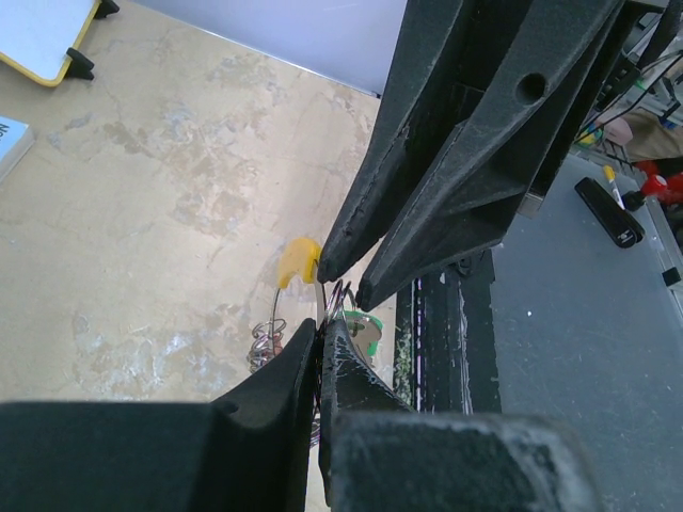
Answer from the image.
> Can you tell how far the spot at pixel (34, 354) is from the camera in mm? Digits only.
370
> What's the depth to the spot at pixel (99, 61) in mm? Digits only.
577
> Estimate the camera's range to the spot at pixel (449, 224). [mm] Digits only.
146
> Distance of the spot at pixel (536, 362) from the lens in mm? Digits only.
558
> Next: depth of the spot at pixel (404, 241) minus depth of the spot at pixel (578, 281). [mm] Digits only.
-552
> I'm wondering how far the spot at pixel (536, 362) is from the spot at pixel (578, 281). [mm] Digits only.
200
